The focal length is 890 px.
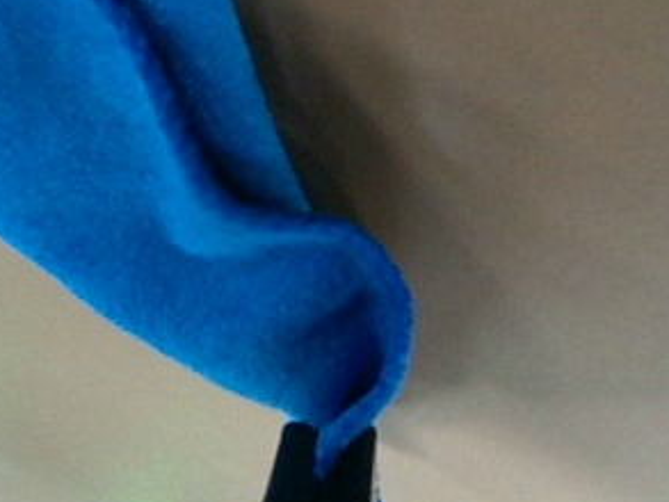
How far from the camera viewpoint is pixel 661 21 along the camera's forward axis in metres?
0.101

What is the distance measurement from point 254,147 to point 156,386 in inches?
4.09

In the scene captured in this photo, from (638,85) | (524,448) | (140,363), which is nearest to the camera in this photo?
(638,85)

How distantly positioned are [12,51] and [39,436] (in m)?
0.170

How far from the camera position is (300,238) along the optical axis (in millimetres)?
139

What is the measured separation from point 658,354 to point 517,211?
3.7 centimetres

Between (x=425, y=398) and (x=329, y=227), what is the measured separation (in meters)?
0.057

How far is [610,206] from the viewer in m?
0.125

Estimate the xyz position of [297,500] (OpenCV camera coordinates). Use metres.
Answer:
(-0.005, 0.037, 0.136)

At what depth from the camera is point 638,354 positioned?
146 mm

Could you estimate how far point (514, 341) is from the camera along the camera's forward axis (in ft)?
0.511

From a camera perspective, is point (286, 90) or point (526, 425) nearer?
point (286, 90)

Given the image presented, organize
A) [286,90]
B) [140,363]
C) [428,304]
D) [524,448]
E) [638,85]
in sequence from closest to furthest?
[638,85] < [286,90] < [428,304] < [524,448] < [140,363]

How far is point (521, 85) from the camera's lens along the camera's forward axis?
116 mm

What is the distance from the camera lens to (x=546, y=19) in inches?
4.20

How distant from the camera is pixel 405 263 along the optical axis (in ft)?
0.498

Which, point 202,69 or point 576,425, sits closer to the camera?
point 202,69

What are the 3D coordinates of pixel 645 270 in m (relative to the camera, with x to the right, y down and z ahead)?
(0.047, 0.003, 0.132)

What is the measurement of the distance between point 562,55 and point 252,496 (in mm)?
172

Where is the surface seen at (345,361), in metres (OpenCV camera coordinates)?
(0.002, 0.019, 0.155)

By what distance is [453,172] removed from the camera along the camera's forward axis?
13.2cm

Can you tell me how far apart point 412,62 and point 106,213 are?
58 millimetres

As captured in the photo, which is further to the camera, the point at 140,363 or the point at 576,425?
the point at 140,363
